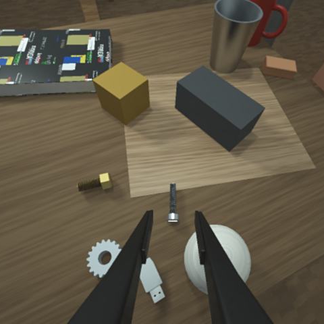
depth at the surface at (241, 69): 40 cm
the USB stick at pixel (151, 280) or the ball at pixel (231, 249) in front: the ball
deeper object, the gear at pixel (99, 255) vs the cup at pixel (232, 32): the cup
